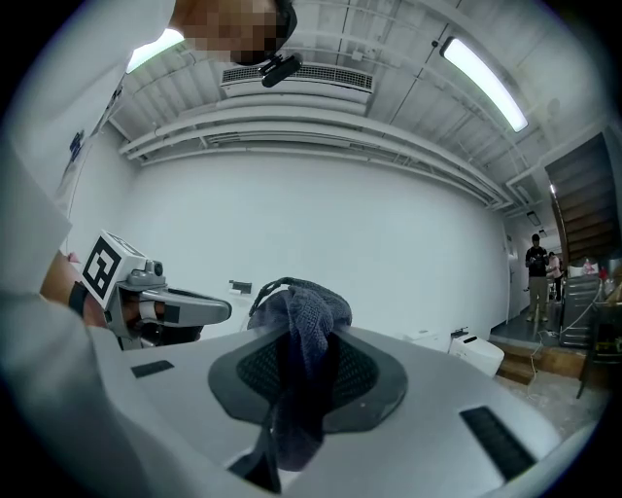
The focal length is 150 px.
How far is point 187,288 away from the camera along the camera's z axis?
1112 millimetres

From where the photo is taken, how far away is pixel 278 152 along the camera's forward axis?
57.23 inches

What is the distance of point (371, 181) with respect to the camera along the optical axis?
58.42 inches

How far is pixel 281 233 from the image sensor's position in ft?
4.23

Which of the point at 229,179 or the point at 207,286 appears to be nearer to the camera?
the point at 207,286

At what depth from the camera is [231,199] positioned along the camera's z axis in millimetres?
1311

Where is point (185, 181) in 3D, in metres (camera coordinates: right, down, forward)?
(-1.492, -0.802, 1.301)

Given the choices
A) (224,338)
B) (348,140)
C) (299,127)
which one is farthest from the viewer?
(348,140)

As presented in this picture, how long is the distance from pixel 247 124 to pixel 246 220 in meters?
0.95

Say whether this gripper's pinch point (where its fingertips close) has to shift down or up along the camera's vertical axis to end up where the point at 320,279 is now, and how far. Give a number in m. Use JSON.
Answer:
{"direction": "down", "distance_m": 0.202}

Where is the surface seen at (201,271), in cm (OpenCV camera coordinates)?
(-102.4, 20.2, 115.7)

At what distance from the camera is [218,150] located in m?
1.32

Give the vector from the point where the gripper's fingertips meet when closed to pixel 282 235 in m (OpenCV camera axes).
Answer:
(-0.264, -0.178, 1.180)

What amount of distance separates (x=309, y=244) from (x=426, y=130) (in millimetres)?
1957

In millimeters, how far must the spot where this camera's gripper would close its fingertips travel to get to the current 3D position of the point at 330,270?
1175

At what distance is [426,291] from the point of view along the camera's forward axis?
1301 millimetres

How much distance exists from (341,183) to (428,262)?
1272 millimetres

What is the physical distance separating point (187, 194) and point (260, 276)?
128.0cm

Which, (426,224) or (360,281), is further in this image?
(426,224)

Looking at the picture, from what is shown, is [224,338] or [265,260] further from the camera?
[265,260]

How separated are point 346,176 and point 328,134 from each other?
465 mm

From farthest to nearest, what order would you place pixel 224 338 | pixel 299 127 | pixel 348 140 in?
1. pixel 348 140
2. pixel 299 127
3. pixel 224 338

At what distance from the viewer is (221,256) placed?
47.34 inches

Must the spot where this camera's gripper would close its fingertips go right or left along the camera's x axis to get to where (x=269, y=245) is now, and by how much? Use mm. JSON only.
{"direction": "left", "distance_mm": 372}

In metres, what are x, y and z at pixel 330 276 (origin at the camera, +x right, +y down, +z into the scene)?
(0.157, 0.233, 1.254)

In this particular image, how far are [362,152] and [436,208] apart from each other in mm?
1179

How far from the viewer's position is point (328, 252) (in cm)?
129.3
